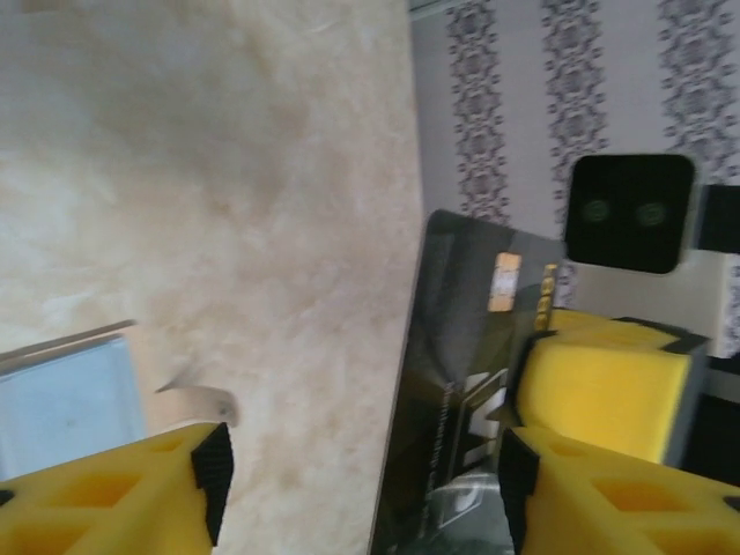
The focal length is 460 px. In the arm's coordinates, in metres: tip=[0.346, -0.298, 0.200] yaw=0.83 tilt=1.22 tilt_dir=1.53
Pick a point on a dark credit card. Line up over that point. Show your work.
Dark credit card: pixel (457, 370)
Spot straight below the gripper: (366, 447)
Offset right in the image ~ -0.010 m, after correcting for the viewing angle (in raw pixels, the point is right of the landing spot)
Offset up in the image ~ 0.015 m
Image right, in the arm's axes = (cos(yaw), sin(yaw)) = (cos(0.83), sin(0.83)) = (0.675, 0.738)
Image up, in the arm's axes = (-sin(yaw), cos(yaw)) = (-0.738, 0.675)
Move = offset right * image right + offset up * image up = -0.010 * (0.675, 0.738) + 0.015 * (-0.738, 0.675) = (-0.018, 0.003) m
Target = tip + move = (0.346, -0.298) + (-0.018, 0.003) = (0.328, -0.295) m
Length of the move = sqrt((-0.018)**2 + 0.003**2) = 0.018 m
Lined up before the move (within 0.02 m)? 0.018 < 0.02, so yes
